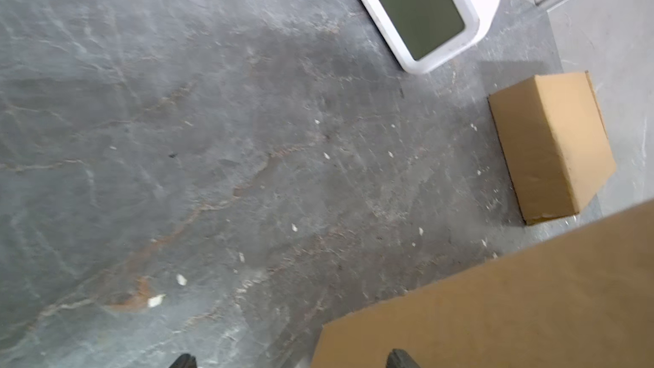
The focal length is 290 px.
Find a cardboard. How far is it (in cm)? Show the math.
Position in the image: (552, 134)
Endpoints: (535, 76), (576, 213)
Span in the image = √((576 - 535)² + (213 - 76)²) = 143 px
Physical span ≈ 15.7 cm
Distance from the camera = focal length × physical span / span in the image = 290 × 15.7 / 143 = 31.8 cm
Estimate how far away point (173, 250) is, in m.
0.143
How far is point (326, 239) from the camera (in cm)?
19.6
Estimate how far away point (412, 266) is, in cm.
24.0
